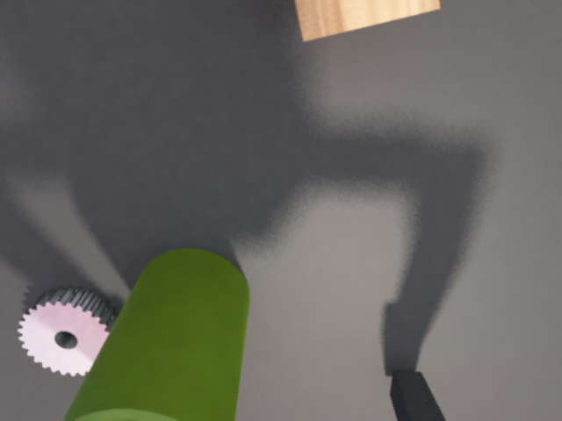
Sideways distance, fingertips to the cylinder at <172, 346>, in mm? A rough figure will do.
left 22
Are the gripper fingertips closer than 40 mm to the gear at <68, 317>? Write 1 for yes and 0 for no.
0
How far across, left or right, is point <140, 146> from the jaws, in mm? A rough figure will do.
left 36
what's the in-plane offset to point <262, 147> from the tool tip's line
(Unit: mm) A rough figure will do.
left 2, up 79
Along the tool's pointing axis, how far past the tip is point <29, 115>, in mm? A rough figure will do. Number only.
9
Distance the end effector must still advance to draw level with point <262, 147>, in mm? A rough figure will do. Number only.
7
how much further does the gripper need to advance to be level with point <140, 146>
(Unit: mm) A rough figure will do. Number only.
8
